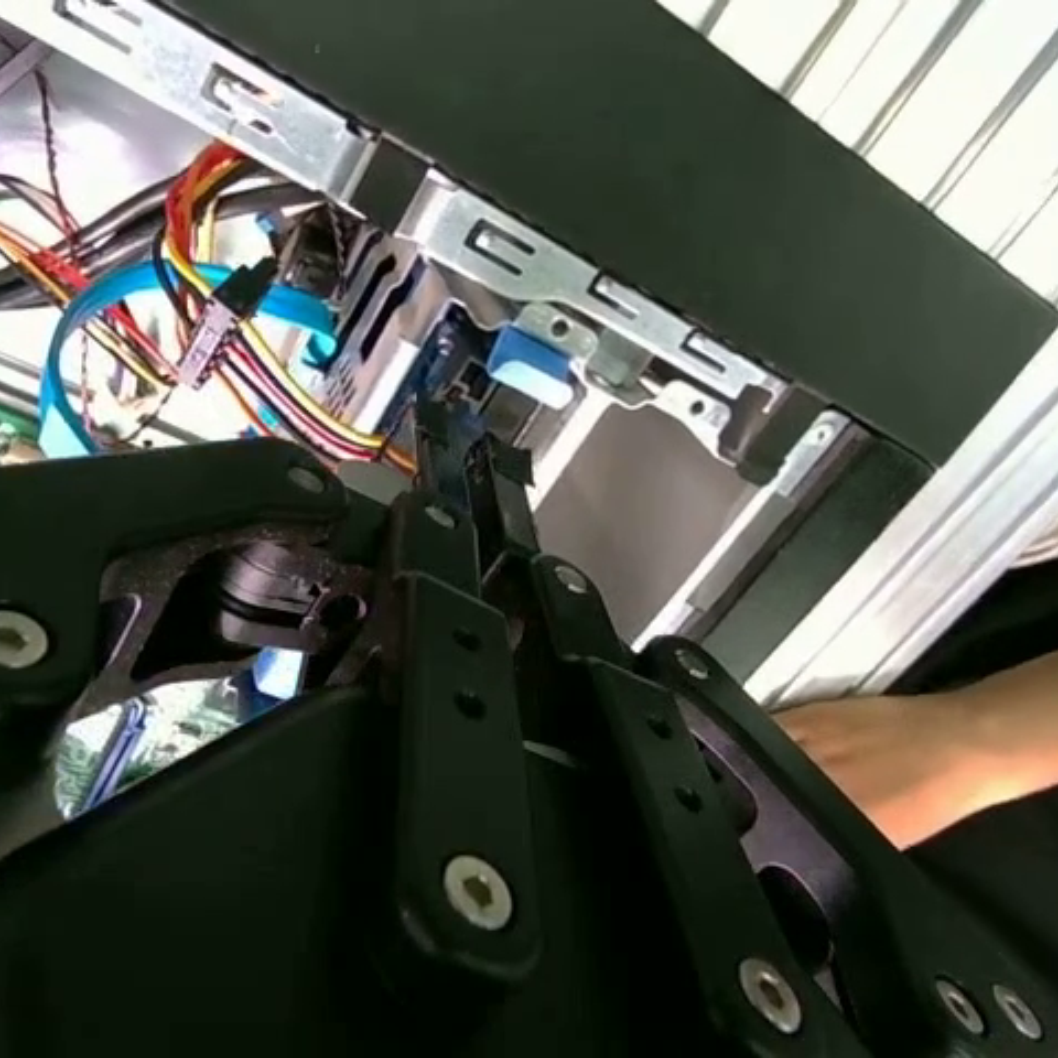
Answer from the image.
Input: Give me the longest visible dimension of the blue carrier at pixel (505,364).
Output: 1.8 cm.
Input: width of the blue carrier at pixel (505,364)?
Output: 1.1 cm.
